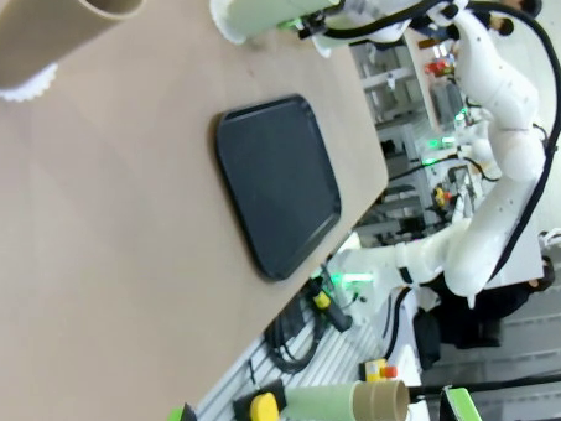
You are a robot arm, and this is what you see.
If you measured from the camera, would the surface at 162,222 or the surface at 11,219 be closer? That's the surface at 11,219.
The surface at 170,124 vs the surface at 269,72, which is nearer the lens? That would be the surface at 170,124.
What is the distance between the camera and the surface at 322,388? Close to 33.0 inches.
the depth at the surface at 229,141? Looks like 25.1 inches.
